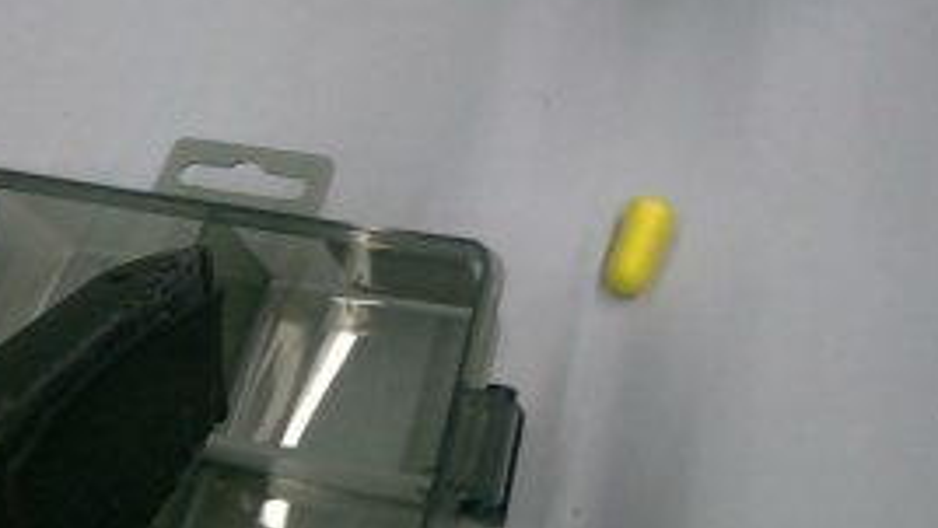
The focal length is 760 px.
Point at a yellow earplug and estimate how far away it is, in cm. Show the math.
Pixel: (645, 225)
Endpoints: (619, 291), (656, 200)
Apparent size = √((656 - 619)² + (291 - 200)²) = 98 px
Real size ≈ 2.5 cm
Depth = focal length × real size / apparent size = 760 × 2.5 / 98 = 19.4 cm
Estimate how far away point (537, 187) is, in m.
0.216
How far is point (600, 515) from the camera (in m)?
0.175
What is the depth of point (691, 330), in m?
0.193
